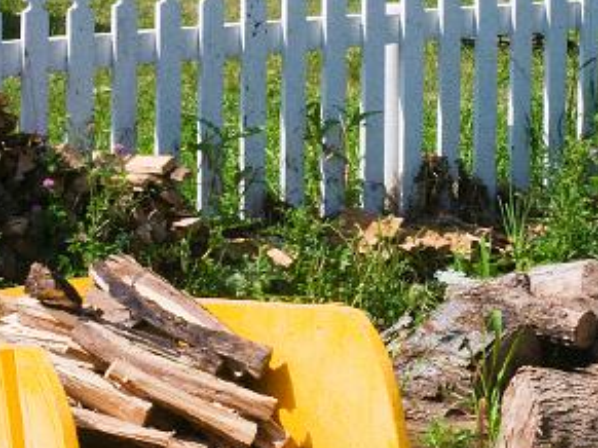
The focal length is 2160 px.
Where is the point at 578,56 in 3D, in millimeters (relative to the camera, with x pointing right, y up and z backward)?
(1201, 718, -9344)

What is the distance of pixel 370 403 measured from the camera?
4461 millimetres

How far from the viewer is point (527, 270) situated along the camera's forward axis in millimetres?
7343

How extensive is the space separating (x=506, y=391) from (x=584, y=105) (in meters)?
3.42

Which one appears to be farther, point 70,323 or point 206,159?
point 206,159

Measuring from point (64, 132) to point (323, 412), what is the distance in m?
3.87

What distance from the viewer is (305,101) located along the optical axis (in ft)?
28.7

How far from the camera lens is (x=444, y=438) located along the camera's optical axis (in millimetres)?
6001

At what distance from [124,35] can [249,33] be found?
0.56 m

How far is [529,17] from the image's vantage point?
29.9ft

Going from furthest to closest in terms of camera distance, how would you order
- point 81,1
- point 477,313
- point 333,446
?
point 81,1, point 477,313, point 333,446

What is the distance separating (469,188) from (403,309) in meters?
1.62

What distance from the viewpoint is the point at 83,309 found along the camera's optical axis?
5.00m

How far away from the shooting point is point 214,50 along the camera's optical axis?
833 centimetres

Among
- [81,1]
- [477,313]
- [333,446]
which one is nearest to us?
[333,446]

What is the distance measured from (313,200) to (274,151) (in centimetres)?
73

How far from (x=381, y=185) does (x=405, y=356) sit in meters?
2.21

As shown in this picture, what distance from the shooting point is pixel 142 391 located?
459 cm

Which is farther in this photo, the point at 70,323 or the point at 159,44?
the point at 159,44

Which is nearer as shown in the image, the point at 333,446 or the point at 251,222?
the point at 333,446

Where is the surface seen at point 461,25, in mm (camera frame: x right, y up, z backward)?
(670, 818, -8985)

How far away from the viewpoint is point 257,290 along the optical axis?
724 cm

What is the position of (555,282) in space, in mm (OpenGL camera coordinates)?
(815, -186, -6868)
